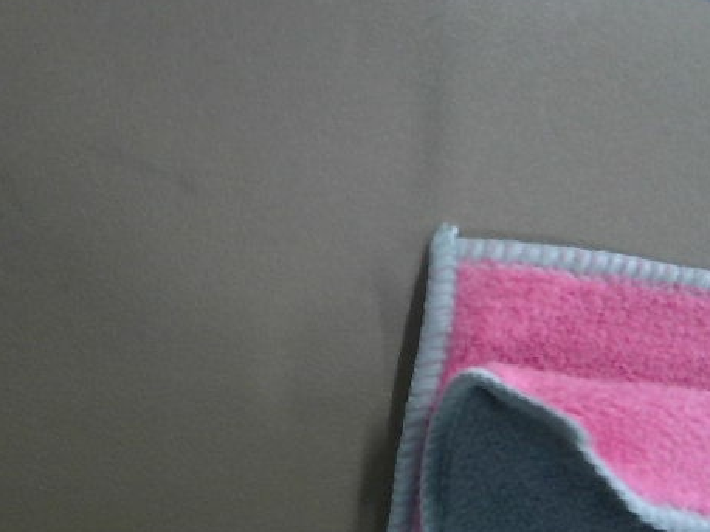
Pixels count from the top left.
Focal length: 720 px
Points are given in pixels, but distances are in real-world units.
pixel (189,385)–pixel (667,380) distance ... 11 cm
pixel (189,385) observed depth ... 15 cm
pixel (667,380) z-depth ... 17 cm
